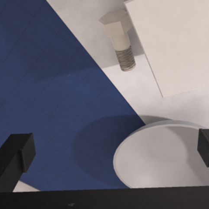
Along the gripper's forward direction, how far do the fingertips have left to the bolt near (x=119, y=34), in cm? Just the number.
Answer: 10.6
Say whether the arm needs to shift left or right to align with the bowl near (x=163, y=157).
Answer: right
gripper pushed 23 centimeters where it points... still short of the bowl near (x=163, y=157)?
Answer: no
